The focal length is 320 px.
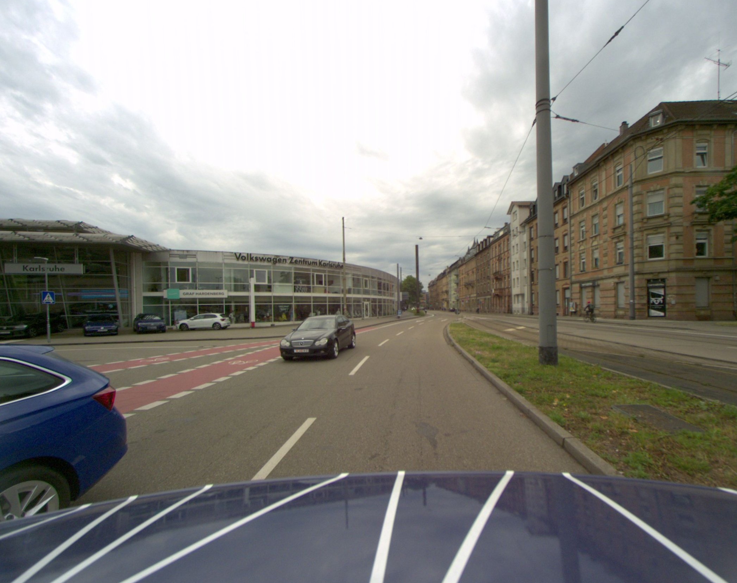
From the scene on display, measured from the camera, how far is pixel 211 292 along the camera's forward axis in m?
31.7

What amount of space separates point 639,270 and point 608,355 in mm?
21619

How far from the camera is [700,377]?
627cm

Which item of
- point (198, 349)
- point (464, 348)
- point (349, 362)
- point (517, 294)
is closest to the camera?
point (349, 362)

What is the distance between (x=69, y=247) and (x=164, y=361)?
22591 mm

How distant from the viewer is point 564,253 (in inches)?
1462

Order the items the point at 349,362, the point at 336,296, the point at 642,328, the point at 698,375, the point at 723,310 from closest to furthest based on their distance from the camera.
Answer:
the point at 698,375 → the point at 349,362 → the point at 642,328 → the point at 723,310 → the point at 336,296

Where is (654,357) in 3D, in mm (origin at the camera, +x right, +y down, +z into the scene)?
(8631, 1981, 8704)

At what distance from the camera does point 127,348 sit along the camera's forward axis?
18.3 metres

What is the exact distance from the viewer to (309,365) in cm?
1003

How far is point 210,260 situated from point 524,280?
43192 millimetres

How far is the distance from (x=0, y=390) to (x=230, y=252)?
3236 cm

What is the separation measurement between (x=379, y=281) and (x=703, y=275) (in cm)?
4005

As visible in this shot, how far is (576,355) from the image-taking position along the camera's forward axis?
9676 millimetres

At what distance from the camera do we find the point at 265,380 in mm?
8226

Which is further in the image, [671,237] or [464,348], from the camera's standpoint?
[671,237]

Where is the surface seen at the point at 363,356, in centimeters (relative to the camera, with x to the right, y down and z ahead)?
(-16, 233, 1145)

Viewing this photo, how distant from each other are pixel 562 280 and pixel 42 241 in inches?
1908

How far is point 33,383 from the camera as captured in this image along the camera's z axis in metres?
2.57

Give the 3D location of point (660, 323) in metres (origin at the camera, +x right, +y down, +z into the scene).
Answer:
(21.19, 2.32, 21.08)

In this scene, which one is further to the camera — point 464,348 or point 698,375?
point 464,348

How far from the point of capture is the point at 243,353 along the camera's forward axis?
14020 millimetres

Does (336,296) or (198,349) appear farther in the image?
(336,296)
